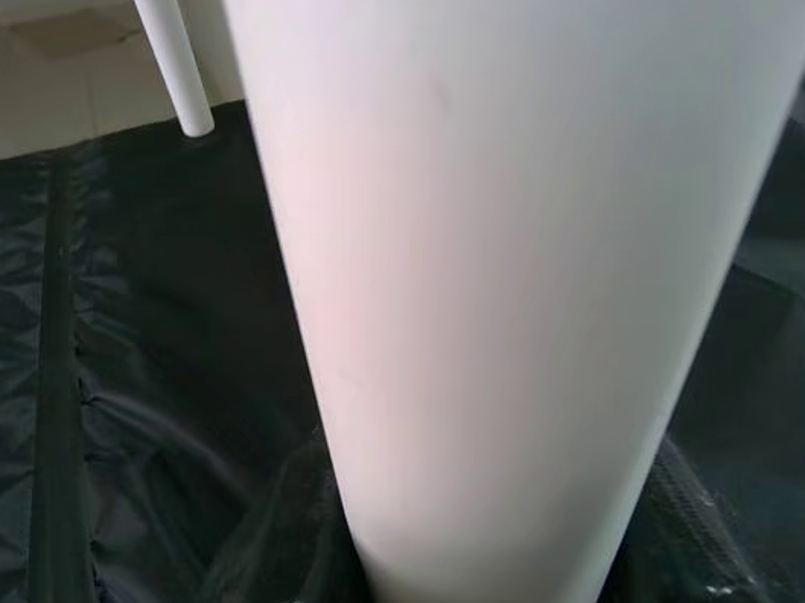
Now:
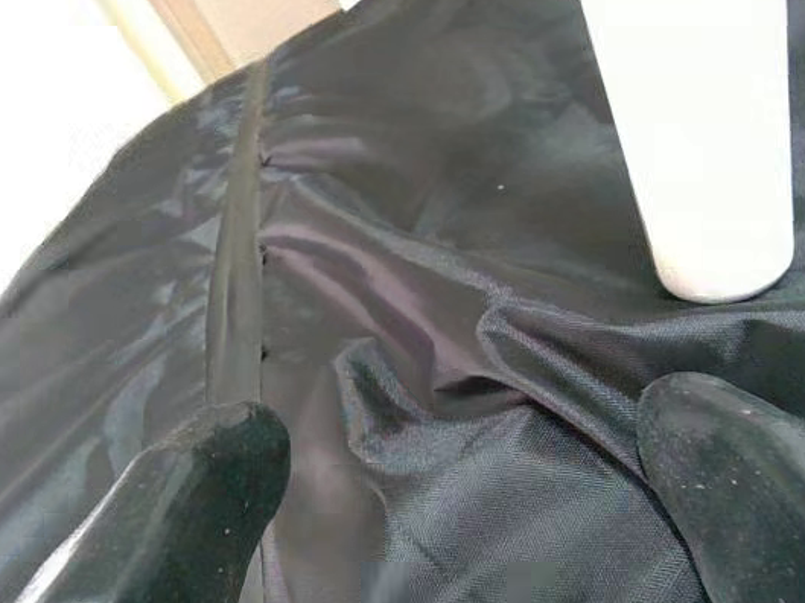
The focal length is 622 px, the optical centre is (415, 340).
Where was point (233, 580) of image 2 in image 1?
on the gripper
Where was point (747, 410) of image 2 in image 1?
on the gripper
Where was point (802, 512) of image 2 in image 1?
on the gripper
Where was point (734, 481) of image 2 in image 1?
on the gripper
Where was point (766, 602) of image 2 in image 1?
on the gripper
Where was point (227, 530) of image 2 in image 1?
on the gripper
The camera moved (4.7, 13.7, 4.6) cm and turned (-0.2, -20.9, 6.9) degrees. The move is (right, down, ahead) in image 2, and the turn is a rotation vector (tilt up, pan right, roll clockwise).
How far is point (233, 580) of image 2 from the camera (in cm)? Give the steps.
Match in image 1: it moves with the camera, so can't triangulate
Depth by eye ≈ 8.2 cm
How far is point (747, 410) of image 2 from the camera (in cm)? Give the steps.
Match in image 1: it moves with the camera, so can't triangulate
Depth by eye ≈ 7.8 cm
